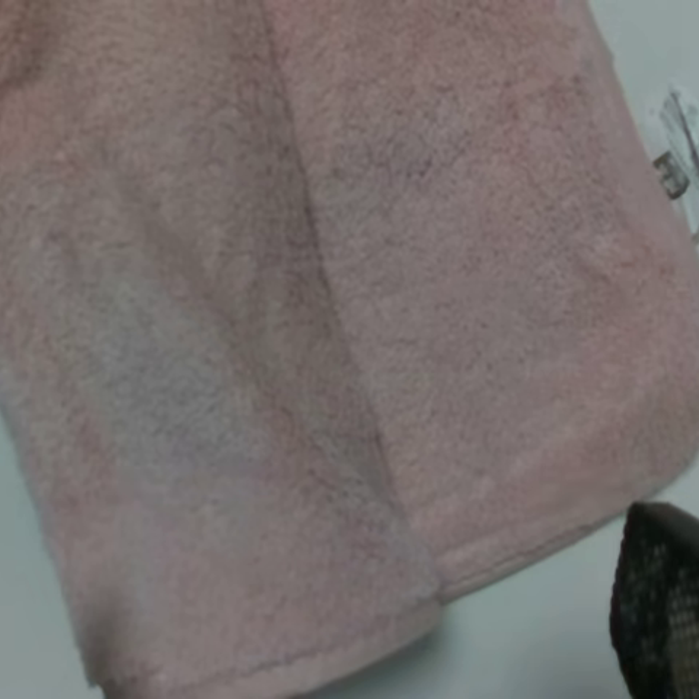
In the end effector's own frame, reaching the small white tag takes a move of 10.0 cm to the right, 3.6 cm up and 11.3 cm forward.
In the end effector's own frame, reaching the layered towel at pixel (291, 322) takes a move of 0.6 cm to the right, 0.6 cm up and 8.5 cm forward.
